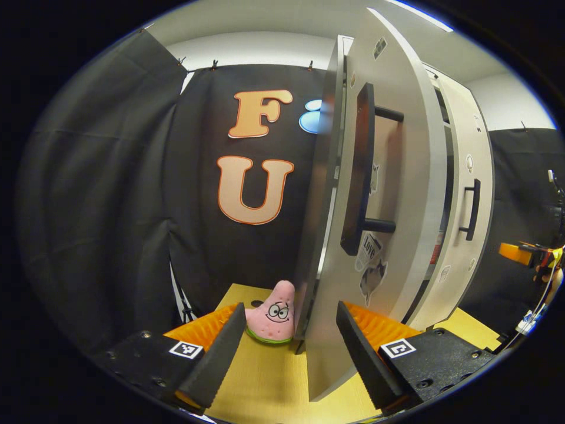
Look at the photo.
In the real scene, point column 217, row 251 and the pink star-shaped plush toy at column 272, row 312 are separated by 459 millimetres, point to point.
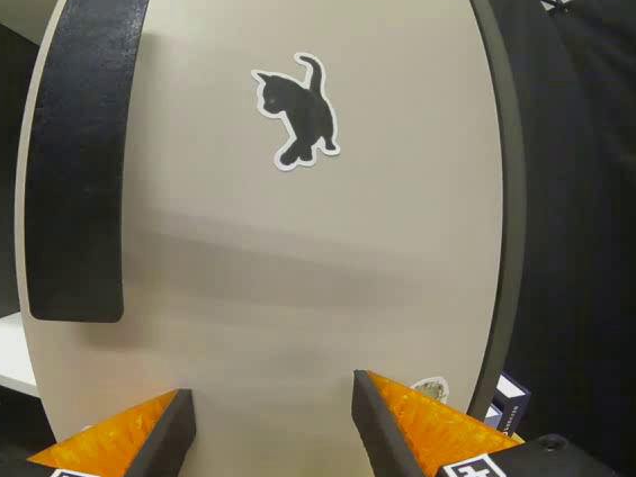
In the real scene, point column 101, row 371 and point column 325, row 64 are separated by 188 millimetres, point to point.
